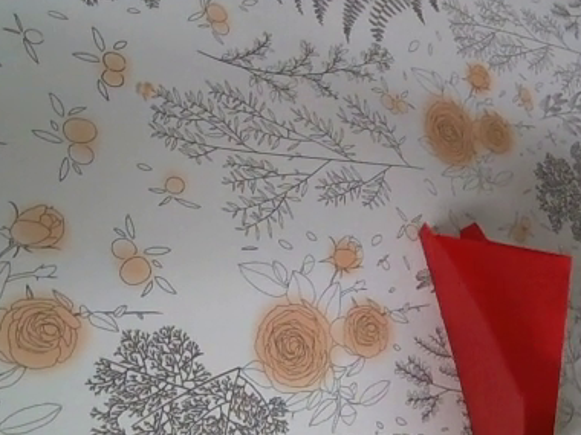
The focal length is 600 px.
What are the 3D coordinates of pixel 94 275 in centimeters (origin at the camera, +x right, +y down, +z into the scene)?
(-7.6, 2.3, 23.8)

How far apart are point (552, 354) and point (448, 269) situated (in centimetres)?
6.8

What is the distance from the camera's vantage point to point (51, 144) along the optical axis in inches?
9.71

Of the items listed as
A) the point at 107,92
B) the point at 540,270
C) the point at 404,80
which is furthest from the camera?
the point at 404,80

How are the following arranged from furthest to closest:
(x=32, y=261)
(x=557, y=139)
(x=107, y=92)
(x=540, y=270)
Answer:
(x=557, y=139)
(x=540, y=270)
(x=107, y=92)
(x=32, y=261)

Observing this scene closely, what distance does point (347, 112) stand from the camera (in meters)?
0.328

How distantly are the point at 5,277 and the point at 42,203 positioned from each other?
0.103 feet

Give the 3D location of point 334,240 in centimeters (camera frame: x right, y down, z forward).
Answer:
(2.2, 1.2, 29.8)

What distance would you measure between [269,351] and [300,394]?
0.080 feet

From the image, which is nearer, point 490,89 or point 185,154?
point 185,154

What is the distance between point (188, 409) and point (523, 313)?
0.548 feet

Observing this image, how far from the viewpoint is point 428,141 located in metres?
0.353

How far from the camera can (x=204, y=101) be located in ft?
0.938

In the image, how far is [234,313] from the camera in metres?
0.262

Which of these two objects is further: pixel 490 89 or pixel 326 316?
pixel 490 89

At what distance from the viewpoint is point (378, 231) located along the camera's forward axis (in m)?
0.314

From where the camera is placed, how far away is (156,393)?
0.236 m

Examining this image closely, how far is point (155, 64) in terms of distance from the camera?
11.01 inches

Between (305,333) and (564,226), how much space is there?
223 millimetres

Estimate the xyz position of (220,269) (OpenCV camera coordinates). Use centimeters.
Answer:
(-3.0, 2.3, 26.5)

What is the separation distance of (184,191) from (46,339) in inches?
3.29

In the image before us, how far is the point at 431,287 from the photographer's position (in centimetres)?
32.1

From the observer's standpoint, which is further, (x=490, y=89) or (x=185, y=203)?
(x=490, y=89)
